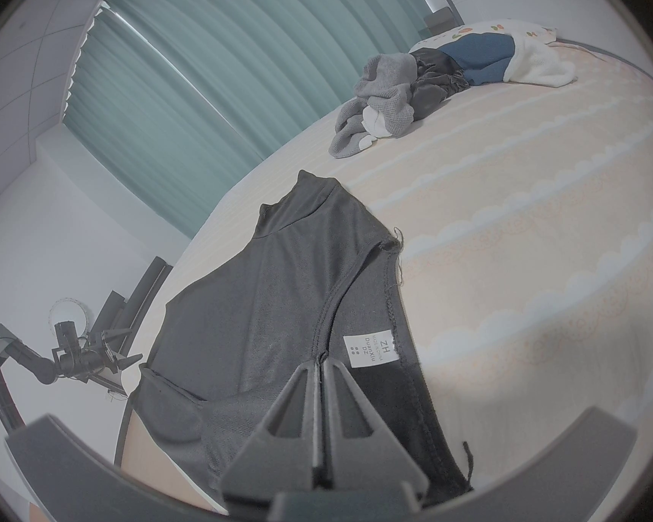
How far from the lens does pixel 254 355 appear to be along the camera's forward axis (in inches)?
6.63

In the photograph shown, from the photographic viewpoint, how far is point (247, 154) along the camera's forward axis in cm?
148.8

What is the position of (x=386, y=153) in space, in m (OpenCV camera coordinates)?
(0.091, -0.160, 0.266)

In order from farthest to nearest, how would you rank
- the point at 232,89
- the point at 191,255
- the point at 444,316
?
the point at 232,89, the point at 191,255, the point at 444,316

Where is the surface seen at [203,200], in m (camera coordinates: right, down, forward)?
(-1.326, -0.658, 1.849)

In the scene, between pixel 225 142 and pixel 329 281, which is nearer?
pixel 329 281

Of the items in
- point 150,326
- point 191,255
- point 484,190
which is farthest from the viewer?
point 191,255

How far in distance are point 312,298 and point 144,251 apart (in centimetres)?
258.9

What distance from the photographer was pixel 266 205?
378mm

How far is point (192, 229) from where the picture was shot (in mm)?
2166

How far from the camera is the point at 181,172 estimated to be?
1.575m

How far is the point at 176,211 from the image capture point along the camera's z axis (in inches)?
76.42

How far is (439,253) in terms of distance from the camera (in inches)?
5.20

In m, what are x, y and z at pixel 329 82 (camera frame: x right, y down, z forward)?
(0.034, -1.243, 1.078)

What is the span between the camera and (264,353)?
0.163m

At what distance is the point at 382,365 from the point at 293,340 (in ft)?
0.261

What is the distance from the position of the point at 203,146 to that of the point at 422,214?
197.5 cm

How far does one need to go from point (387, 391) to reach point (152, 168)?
2510 mm

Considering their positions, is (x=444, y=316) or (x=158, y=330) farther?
(x=158, y=330)

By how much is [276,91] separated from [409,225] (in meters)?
1.593

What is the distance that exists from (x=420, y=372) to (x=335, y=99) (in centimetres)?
162.3

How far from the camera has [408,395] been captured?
0.083 m
